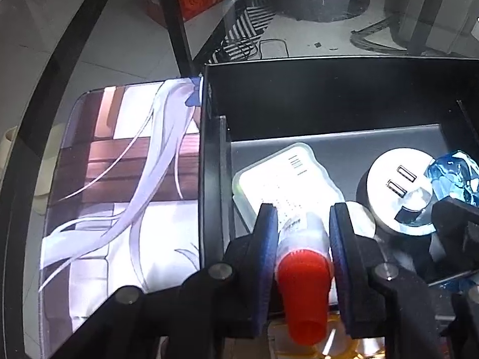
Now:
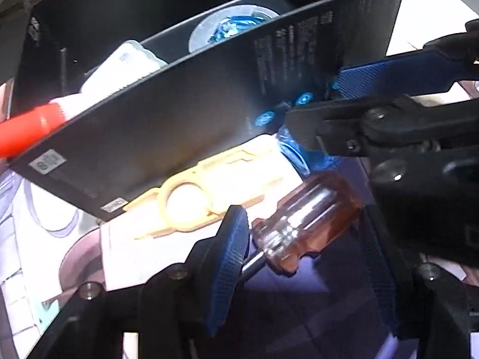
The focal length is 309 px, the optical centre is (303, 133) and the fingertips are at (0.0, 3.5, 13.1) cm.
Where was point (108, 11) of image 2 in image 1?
[281, 96]
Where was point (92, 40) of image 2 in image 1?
[255, 118]
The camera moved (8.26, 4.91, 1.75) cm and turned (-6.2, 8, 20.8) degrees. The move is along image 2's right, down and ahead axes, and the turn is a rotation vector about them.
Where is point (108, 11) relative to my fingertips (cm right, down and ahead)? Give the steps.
In image 1: (281, 96)
Lens distortion: too large to triangulate
Estimated depth ≈ 15.7 cm
Right of the camera ≈ -12.5 cm
Down from the camera ≈ -7.8 cm
Offset = (right, down, depth) - fingertips = (-12.5, -7.8, 15.7) - (0.0, 3.5, 13.1) = (-12.5, -11.3, 2.6) cm
Is that point where the fingertips would close? no
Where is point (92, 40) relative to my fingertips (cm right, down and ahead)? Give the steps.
In image 1: (255, 118)
Lens distortion: too large to triangulate
Estimated depth ≈ 16.4 cm
Right of the camera ≈ -14.2 cm
Down from the camera ≈ -6.2 cm
Offset = (right, down, depth) - fingertips = (-14.2, -6.2, 16.4) - (0.0, 3.5, 13.1) = (-14.2, -9.7, 3.3) cm
Is that point where the fingertips would close? no
